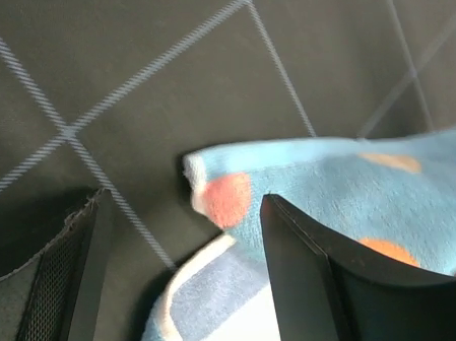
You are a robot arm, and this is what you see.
Tell me which way, left or right, the TCP should go for the towel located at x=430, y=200.
right
How much farther forward along the gripper's pointing direction is the towel than the fingertips?
2.1 centimeters
